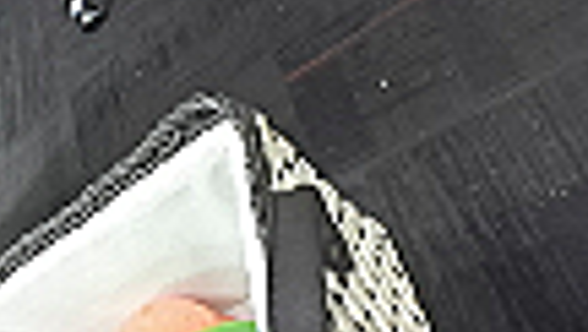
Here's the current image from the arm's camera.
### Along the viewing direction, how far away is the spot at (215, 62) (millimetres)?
1076 mm

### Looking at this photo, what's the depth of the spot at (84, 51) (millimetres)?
1348 mm

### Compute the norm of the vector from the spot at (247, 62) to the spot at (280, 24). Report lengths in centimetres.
10.1 cm

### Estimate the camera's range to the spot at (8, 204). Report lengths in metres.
1.369 m

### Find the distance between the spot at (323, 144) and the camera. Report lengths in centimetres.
89.1 cm

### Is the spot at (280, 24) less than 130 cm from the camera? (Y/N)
Y

